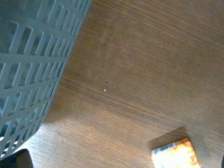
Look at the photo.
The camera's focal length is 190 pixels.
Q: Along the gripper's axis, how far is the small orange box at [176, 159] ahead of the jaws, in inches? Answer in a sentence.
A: The fingertips would come level with the small orange box at [176, 159] after a forward move of 7.4 inches.
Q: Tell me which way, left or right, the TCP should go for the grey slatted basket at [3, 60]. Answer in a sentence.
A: To grasp the grey slatted basket at [3, 60], the jaws have to slide left.
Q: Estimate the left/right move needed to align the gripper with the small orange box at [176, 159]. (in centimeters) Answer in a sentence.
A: Relative to the jaws, the side-to-side position of the small orange box at [176, 159] is 8.7 centimeters to the right.
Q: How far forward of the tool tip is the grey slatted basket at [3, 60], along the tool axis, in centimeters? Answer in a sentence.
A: The forward distance from the fingertips along the approach axis to the grey slatted basket at [3, 60] is 8.6 centimeters.
